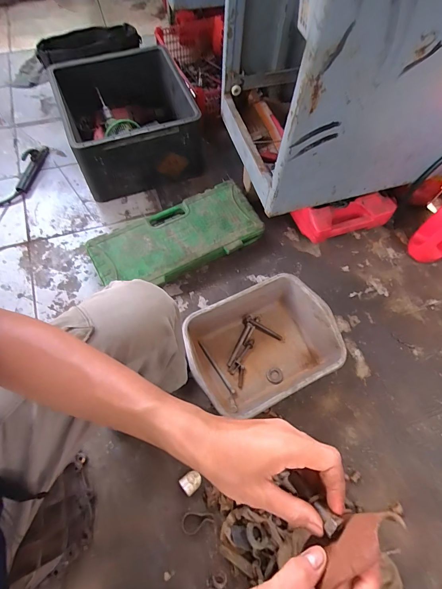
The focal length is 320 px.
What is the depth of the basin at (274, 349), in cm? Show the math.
Endpoints: (193, 377), (333, 313)
Real size ≈ 38.2 cm
Size in the image = √((333 − 193)² + (377 − 313)²) = 154 px
Distance = focal length × real size / size in the image = 320 × 38.2 / 154 = 79.4 cm
